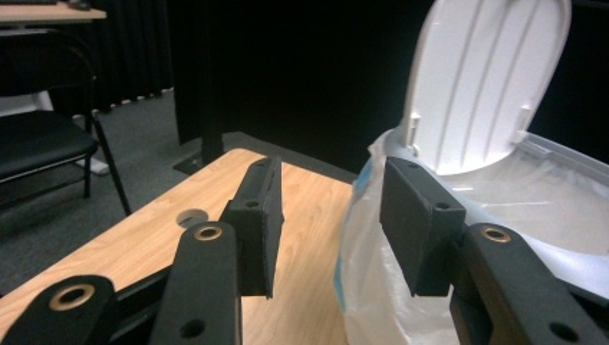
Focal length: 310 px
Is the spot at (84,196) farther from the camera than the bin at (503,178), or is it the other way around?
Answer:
The spot at (84,196) is the more distant one.
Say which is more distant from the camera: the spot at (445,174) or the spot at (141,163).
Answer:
That would be the spot at (141,163).
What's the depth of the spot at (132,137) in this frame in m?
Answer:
About 1.87 m.
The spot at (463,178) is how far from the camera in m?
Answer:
The depth is 0.29 m.
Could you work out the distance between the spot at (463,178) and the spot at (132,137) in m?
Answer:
Around 1.99 m, point to point.
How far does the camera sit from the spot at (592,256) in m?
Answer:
The camera is 0.16 m from the spot at (592,256).
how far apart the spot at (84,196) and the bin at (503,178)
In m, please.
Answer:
That's roughly 1.59 m.
